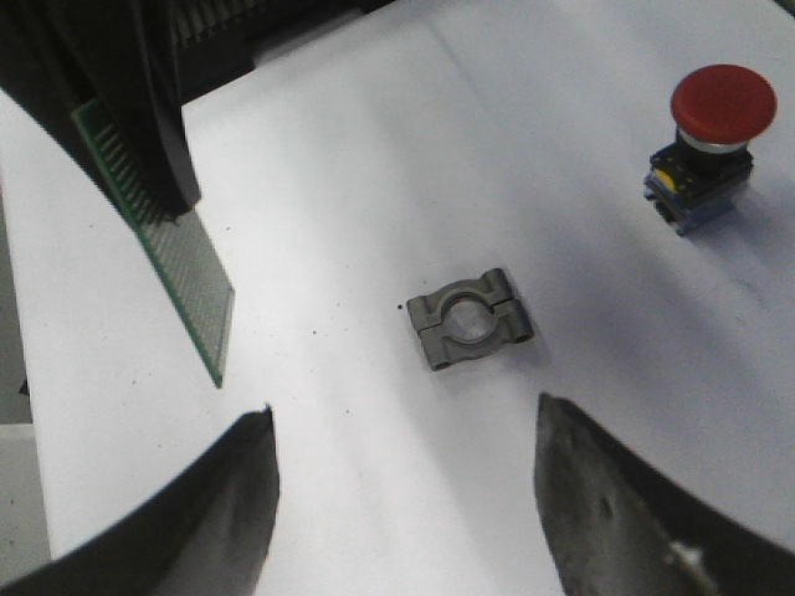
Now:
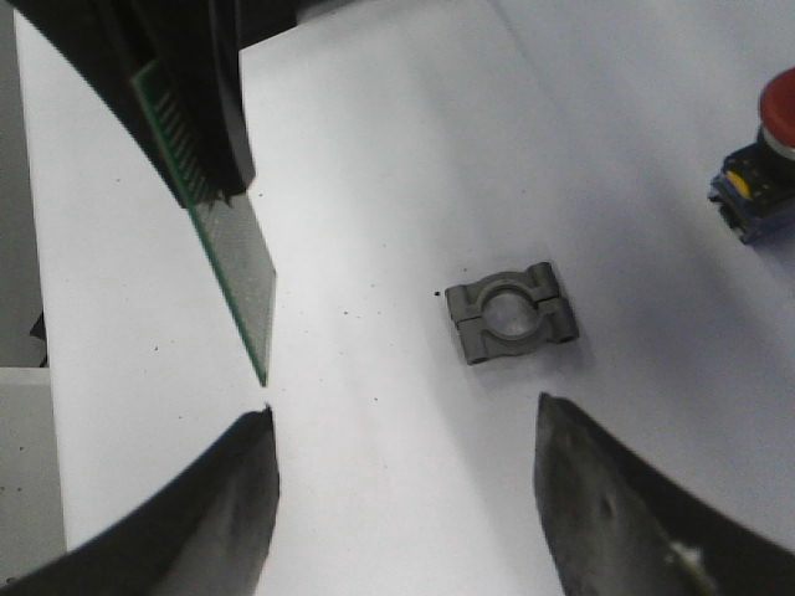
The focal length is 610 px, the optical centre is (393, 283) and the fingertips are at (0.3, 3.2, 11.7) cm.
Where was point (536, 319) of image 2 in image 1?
[492, 322]
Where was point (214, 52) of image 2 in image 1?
[147, 80]
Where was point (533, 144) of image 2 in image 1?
[480, 161]
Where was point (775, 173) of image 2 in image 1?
[697, 166]
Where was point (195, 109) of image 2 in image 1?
[137, 140]
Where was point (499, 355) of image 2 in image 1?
[461, 359]
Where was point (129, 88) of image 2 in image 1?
[71, 122]
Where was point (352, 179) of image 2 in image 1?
[312, 207]
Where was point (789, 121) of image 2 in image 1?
[699, 117]
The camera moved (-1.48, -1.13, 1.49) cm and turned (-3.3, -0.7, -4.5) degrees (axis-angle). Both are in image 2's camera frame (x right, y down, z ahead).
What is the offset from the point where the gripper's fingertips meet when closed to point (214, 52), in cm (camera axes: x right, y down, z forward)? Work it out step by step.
Same point in image 1: (147, 80)
Lens distortion: small
With the camera's turn undone = (147, 80) rotated by (3.3, 0.7, 4.5) degrees = (169, 22)
Parallax in x = 169 - 214 = -45 px
Pixels from centre = 169 - 393 = -224 px
Depth = (focal length * move right - pixels from centre * move ahead) / parallax = (610 * (-1.48) - (-224) * 1.49) / (-45) = (-902.8 - (-333.76)) / (-45) = -569.04 / (-45) = 12.6 cm
Right of the camera = (x - centre x) * depth / focal length = (214 - 393) * 12.6 / 610 = -3.7 cm
Down from the camera = (y - centre y) * depth / focal length = (52 - 283) * 12.6 / 610 = -4.8 cm
Offset = (right, down, depth) - fingertips = (-3.7, -4.8, 12.6) - (0.3, 3.2, 11.7) = (-4.0, -8.0, 0.9) cm
Would the fingertips close on that exact spot? no
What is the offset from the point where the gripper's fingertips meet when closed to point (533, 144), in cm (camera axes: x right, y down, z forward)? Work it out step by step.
Same point in image 1: (480, 161)
Lens distortion: small
With the camera's turn undone = (480, 161) rotated by (3.3, 0.7, 4.5) degrees = (500, 131)
Parallax in x = 500 - 533 = -33 px
Pixels from centre = 500 - 393 = 107 px
Depth = (focal length * move right - pixels from centre * move ahead) / parallax = (610 * (-1.48) - 107 * 1.49) / (-33) = (-902.8 - 159.43) / (-33) = -1062.23 / (-33) = 32.2 cm
Right of the camera = (x - centre x) * depth / focal length = (533 - 393) * 32.2 / 610 = 7.4 cm
Down from the camera = (y - centre y) * depth / focal length = (144 - 283) * 32.2 / 610 = -7.3 cm
Offset = (right, down, depth) - fingertips = (7.4, -7.3, 32.2) - (0.3, 3.2, 11.7) = (7.1, -10.5, 20.5) cm
Would the fingertips close on that exact spot? no
